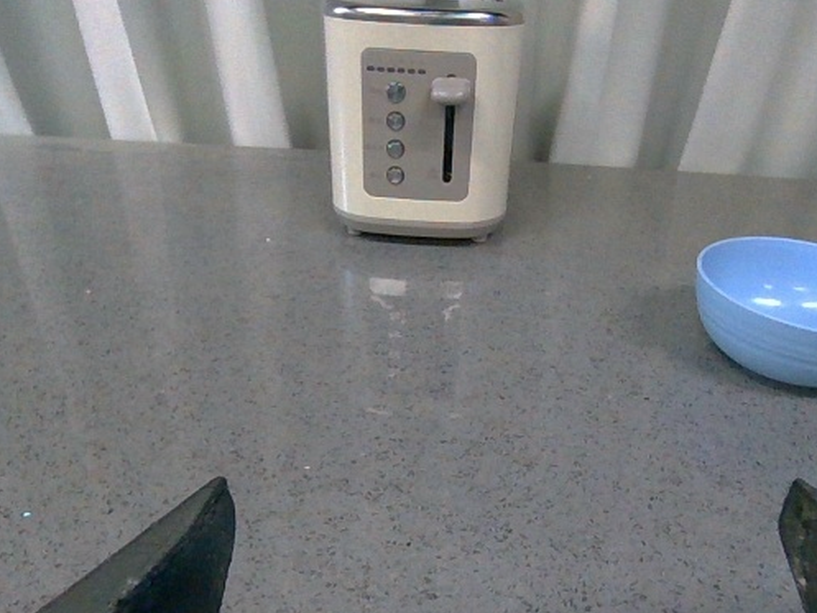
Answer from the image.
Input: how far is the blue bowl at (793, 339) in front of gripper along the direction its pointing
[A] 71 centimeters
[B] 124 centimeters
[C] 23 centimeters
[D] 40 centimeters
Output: [C] 23 centimeters
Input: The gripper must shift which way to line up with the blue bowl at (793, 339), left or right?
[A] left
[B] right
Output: [B] right
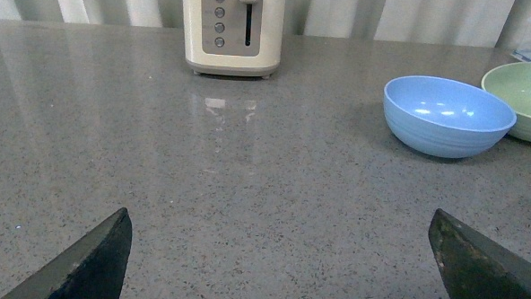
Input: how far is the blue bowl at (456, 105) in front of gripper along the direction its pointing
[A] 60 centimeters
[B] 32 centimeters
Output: [B] 32 centimeters
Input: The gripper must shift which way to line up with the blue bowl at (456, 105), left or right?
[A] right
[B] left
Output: [A] right
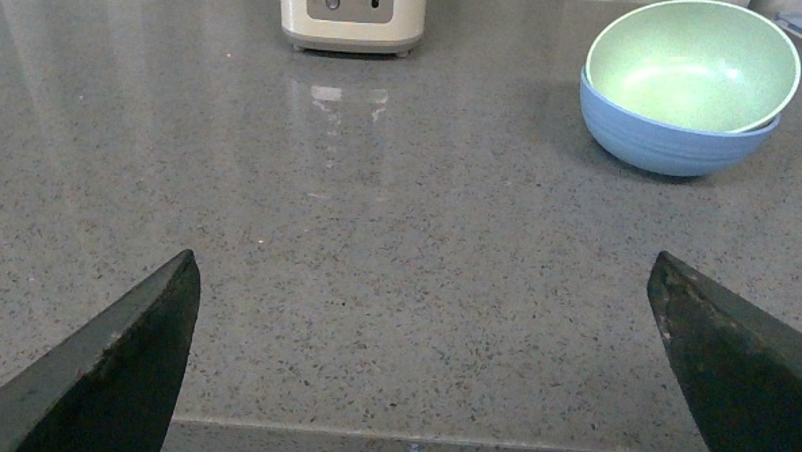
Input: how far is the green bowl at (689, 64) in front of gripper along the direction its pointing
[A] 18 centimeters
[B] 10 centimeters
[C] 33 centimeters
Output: [C] 33 centimeters
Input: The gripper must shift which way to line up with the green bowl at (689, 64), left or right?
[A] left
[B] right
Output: [B] right
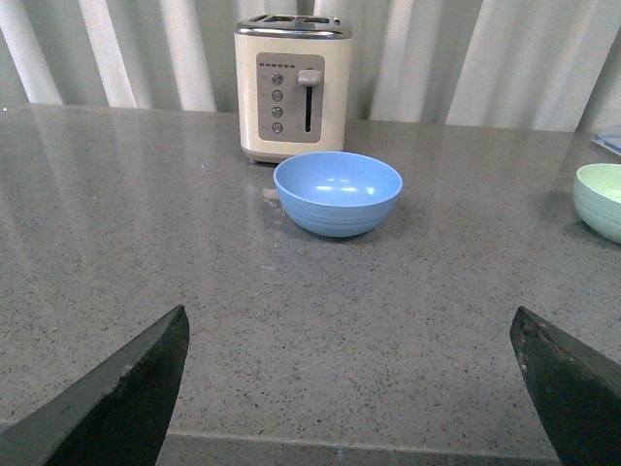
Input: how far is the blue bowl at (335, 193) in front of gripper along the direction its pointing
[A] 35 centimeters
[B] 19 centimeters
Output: [A] 35 centimeters
